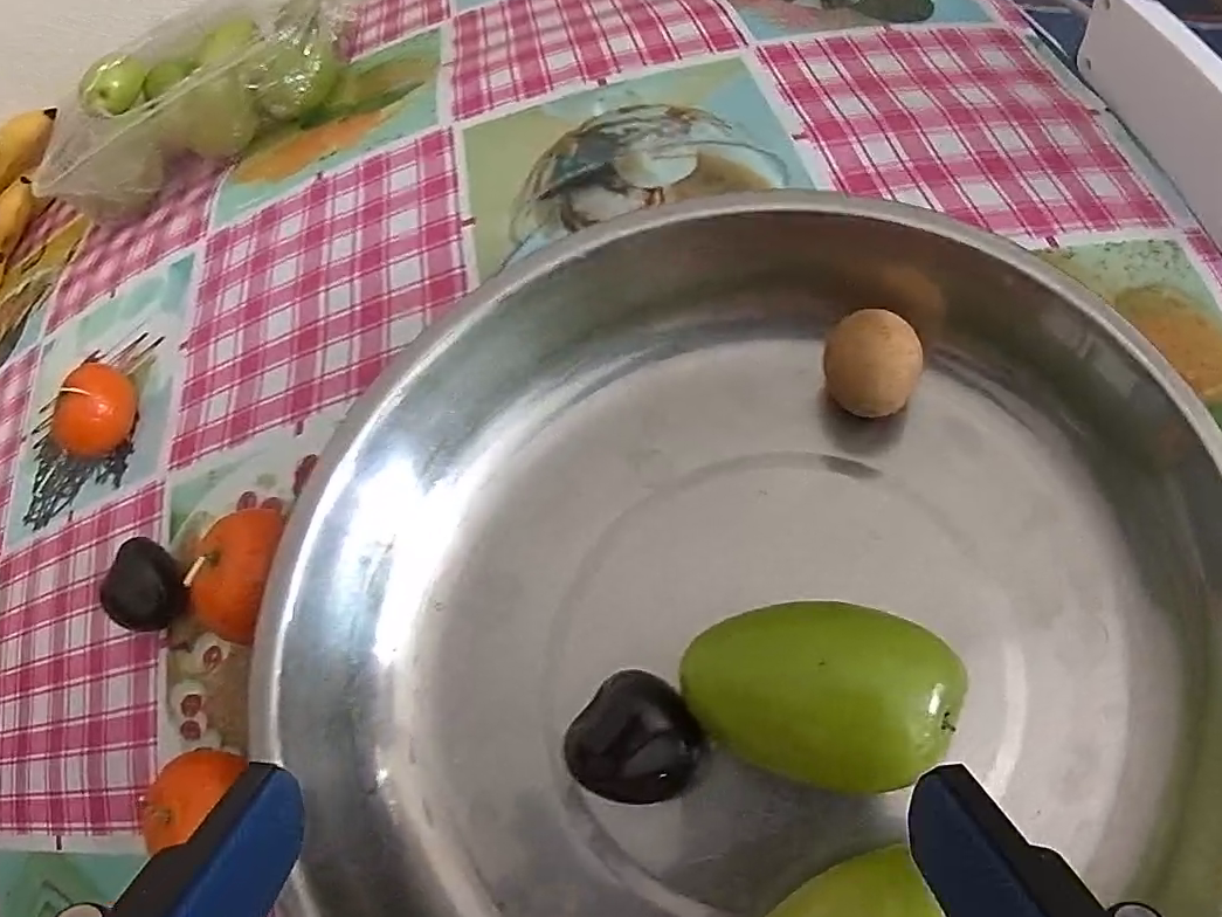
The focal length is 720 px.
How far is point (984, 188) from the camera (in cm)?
18.6
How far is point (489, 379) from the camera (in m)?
0.18
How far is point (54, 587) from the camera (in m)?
0.22
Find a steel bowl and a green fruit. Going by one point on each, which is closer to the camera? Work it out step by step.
Steel bowl: pixel (607, 460), depth ≈ 18.2 cm
Green fruit: pixel (822, 691), depth ≈ 12.3 cm
Depths: 12.3 < 18.2
Closer: green fruit
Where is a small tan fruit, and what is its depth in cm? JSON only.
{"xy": [874, 353], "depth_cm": 15.3}
